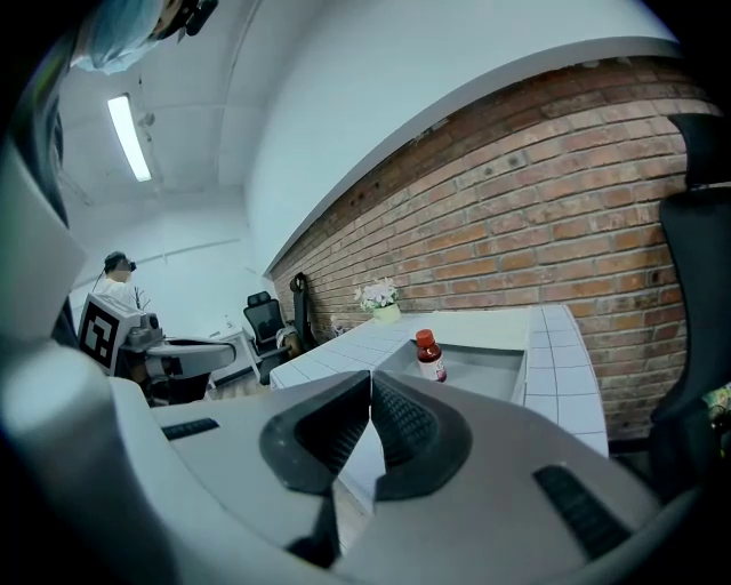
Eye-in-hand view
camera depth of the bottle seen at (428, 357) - 11.1 inches
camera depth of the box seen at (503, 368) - 9.5 inches
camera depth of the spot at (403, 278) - 30.6 inches
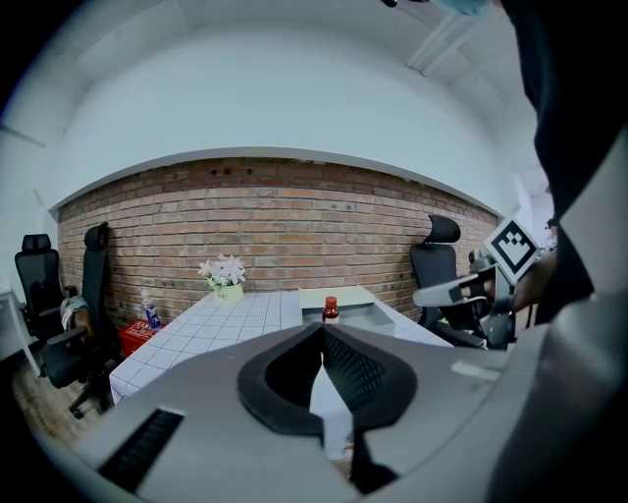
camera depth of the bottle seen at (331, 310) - 14.6 inches
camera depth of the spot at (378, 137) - 25.8 inches
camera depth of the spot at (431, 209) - 36.7 inches
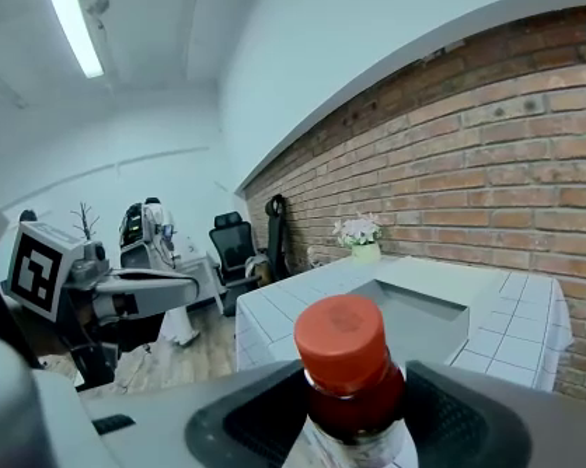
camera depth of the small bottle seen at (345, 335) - 2.7 inches
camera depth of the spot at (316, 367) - 2.7 inches
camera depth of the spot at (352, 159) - 36.9 inches
